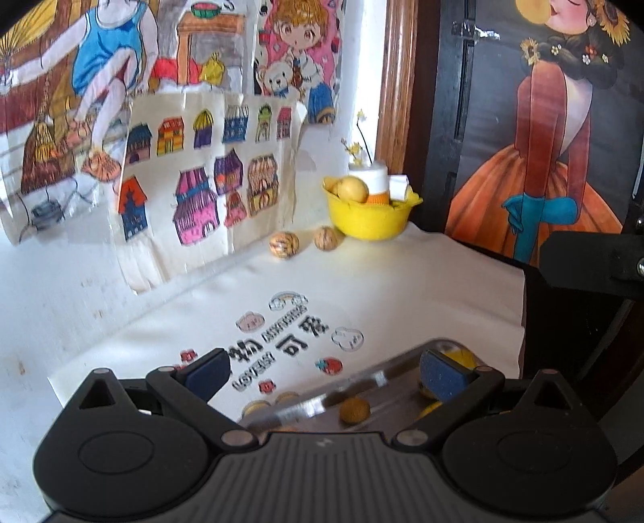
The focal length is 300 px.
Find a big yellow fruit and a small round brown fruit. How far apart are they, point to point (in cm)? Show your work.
Big yellow fruit: pixel (352, 189), depth: about 53.6 cm
Small round brown fruit: pixel (285, 244), depth: about 52.2 cm
Offset in the image plane: about 16.0 cm
Depth offset = 53.6 - 52.2 = 1.4 cm
Total distance = sqrt(offset in the image plane^2 + depth offset^2) = sqrt(16.0^2 + 1.4^2) = 16.1 cm
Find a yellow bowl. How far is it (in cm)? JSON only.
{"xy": [358, 220], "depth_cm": 57.6}
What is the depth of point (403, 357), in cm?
34.1
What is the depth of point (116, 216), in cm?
29.9
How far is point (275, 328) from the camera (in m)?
0.392
